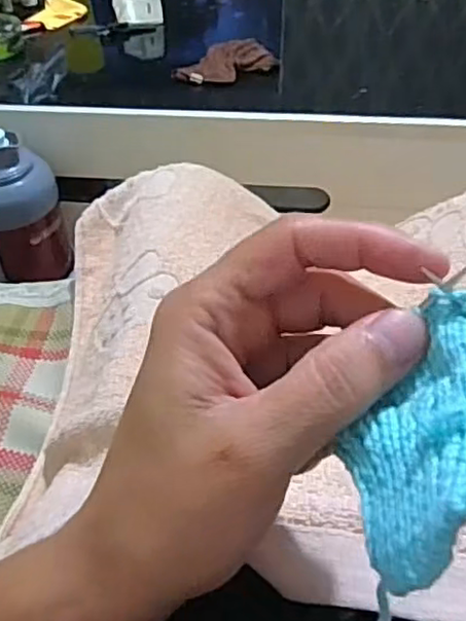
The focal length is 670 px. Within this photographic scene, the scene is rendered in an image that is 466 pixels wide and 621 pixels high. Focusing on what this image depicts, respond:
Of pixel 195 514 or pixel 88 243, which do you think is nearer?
pixel 195 514

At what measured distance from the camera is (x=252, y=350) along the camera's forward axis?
0.204m

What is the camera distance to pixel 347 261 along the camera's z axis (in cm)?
19.2

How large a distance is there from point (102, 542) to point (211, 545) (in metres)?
0.032

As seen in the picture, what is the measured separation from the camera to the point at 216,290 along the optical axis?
0.193 metres

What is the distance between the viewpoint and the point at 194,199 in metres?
0.632

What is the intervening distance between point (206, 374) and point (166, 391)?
0.012 meters

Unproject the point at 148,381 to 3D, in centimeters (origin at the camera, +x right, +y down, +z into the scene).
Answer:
(-2.4, 2.1, 19.4)

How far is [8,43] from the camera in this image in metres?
1.193

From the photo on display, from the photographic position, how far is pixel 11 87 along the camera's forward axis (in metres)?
1.643

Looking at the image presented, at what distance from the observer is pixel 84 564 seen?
0.629 ft

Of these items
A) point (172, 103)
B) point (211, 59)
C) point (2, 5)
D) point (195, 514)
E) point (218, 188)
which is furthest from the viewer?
point (172, 103)

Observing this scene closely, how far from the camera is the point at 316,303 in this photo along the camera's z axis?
209 mm

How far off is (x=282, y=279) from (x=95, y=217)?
1.638 ft

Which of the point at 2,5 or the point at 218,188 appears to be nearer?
the point at 218,188

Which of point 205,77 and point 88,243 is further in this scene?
point 205,77

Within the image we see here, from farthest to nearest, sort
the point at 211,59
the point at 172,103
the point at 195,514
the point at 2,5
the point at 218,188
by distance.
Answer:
1. the point at 172,103
2. the point at 2,5
3. the point at 211,59
4. the point at 218,188
5. the point at 195,514

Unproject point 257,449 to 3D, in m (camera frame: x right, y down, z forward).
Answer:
(0.006, 0.035, 0.173)

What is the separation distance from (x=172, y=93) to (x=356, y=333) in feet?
9.238

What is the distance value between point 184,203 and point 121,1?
2.836ft

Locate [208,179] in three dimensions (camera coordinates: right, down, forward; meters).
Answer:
(-0.024, -0.129, 0.650)

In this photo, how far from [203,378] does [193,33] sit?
2824mm

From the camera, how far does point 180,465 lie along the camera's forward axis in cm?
17.7
